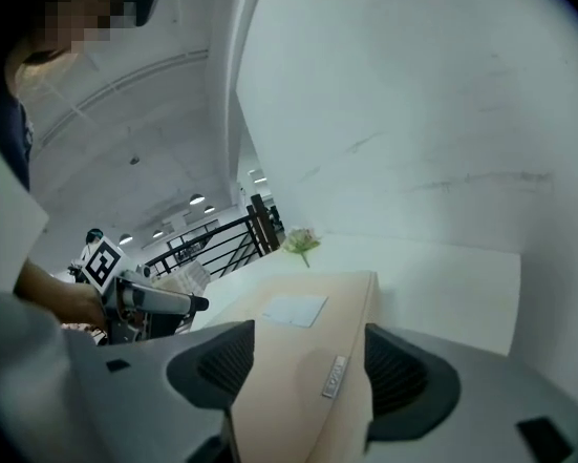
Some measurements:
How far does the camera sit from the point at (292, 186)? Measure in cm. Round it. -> 92 cm
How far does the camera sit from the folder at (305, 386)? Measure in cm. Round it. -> 9 cm
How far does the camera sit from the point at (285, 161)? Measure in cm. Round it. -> 87 cm
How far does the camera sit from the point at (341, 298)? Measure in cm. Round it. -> 18 cm
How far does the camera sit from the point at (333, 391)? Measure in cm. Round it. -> 8 cm
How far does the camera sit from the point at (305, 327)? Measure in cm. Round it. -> 15 cm
